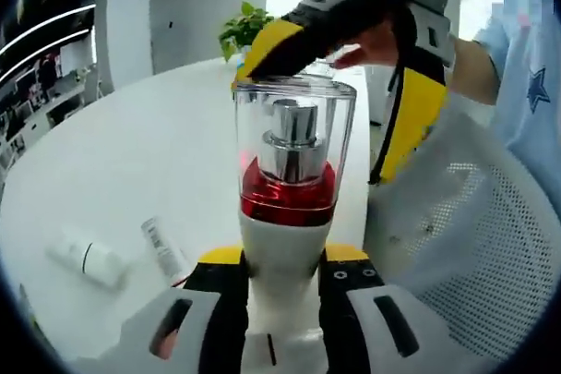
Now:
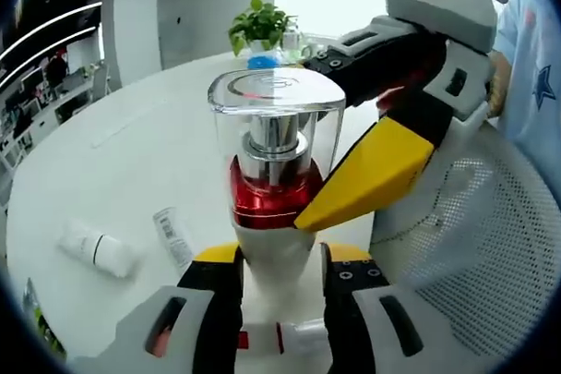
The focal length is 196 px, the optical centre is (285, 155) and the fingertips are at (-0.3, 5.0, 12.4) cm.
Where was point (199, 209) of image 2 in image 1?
[187, 218]
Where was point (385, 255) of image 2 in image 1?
[377, 260]
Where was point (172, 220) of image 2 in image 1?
[159, 230]
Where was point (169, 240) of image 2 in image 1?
[157, 250]
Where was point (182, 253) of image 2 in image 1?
[169, 263]
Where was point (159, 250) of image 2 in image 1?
[147, 260]
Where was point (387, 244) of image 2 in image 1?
[379, 250]
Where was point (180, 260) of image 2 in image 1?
[168, 270]
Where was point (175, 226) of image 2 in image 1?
[163, 236]
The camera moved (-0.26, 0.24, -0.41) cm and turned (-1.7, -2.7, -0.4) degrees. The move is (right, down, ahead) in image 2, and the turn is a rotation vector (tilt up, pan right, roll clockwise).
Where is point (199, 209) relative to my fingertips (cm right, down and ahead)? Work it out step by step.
Same point in image 1: (187, 218)
Lens distortion: too large to triangulate
Depth: about 21.1 cm
Right of the camera: about -10.1 cm
Down from the camera: about 6.4 cm
From the fingertips = (right, down, depth) - fingertips = (-10.1, 6.4, 21.1) - (-0.3, 5.0, 12.4) = (-9.8, 1.4, 8.7) cm
Is that point where the fingertips would close? no
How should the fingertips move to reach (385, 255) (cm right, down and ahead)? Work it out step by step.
Same point in image 1: (377, 260)
Lens distortion: too large to triangulate
Depth: about 16.8 cm
Right of the camera: about 10.6 cm
Down from the camera: about 10.5 cm
From the fingertips = (right, down, depth) - fingertips = (10.6, 10.5, 16.8) - (-0.3, 5.0, 12.4) = (10.9, 5.5, 4.4) cm
Is that point where the fingertips would close? no
